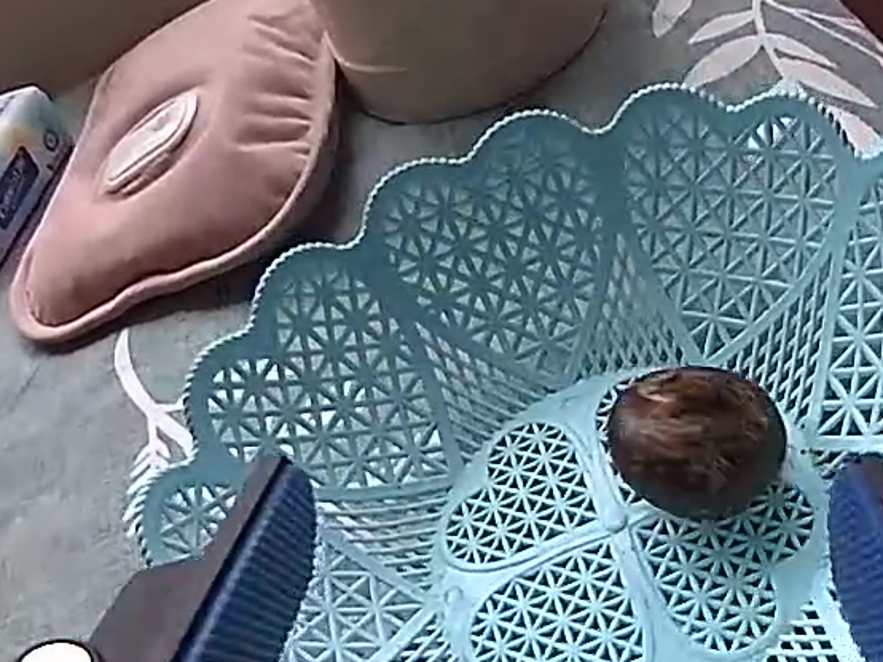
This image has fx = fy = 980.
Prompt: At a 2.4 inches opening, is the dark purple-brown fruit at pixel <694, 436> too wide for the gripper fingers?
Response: no

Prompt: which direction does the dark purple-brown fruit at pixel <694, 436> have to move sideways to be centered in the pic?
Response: left

